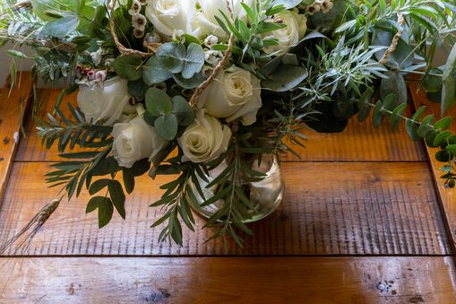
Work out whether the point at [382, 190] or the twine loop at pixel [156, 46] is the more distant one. the point at [382, 190]
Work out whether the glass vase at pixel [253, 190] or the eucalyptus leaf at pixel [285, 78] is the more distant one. the glass vase
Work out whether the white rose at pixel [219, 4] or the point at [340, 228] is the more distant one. the point at [340, 228]
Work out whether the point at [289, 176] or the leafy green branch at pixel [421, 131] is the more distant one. the point at [289, 176]
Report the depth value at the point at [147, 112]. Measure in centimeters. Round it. around 116 cm
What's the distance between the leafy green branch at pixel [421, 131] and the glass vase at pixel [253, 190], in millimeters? around 330 mm
